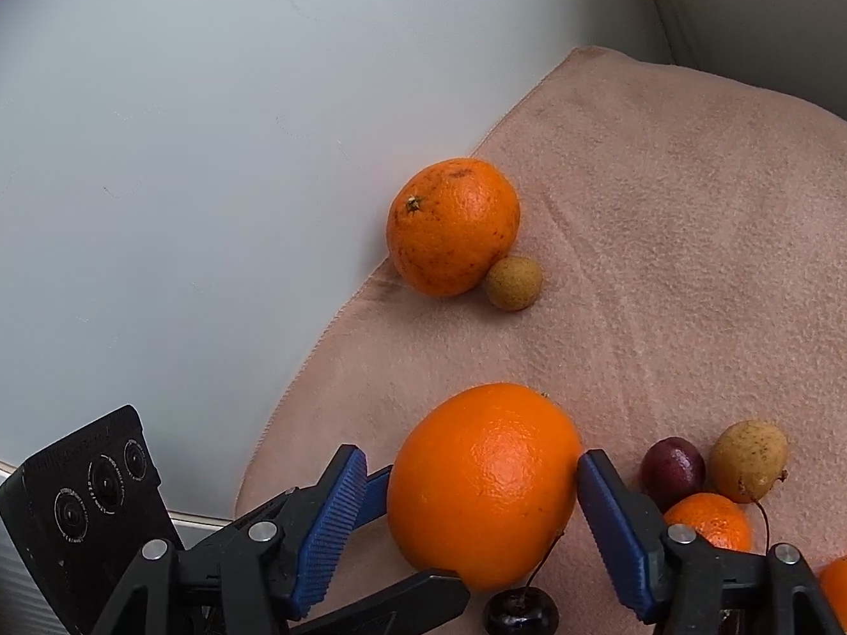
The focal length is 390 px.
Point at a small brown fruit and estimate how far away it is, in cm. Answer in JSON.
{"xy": [512, 283], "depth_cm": 17.4}
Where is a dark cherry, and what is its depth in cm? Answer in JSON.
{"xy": [522, 617], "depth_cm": 11.4}
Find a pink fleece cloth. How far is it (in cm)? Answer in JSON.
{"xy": [739, 254], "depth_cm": 13.2}
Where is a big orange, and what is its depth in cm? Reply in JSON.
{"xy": [480, 496], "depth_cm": 10.5}
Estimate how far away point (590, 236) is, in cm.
17.9
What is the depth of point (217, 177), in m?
0.154
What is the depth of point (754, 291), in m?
0.125
